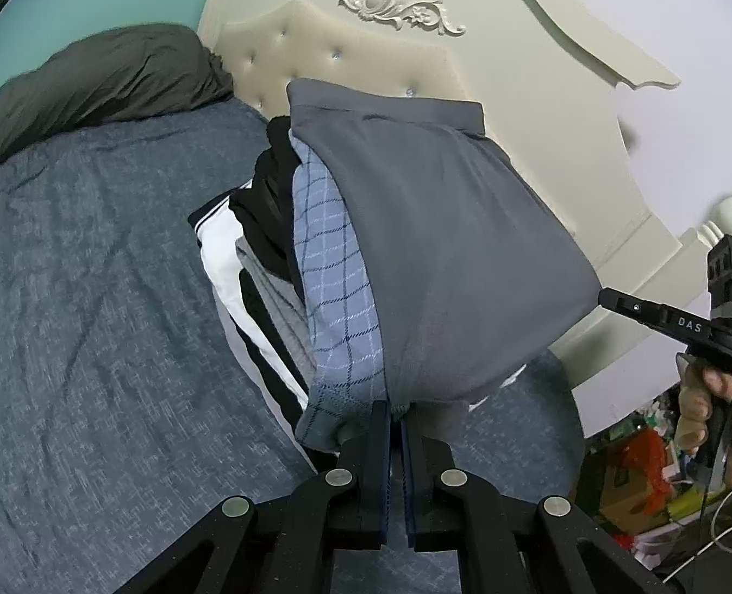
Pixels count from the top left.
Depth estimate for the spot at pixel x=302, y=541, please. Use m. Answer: Approximately 0.053 m.
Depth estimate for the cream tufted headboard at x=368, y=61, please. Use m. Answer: Approximately 0.506 m.
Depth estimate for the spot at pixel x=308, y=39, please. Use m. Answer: Approximately 0.553 m.
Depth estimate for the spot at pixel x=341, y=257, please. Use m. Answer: Approximately 0.137 m.
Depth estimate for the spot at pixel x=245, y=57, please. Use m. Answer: Approximately 0.677 m.
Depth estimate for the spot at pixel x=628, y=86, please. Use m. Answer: Approximately 0.287 m.
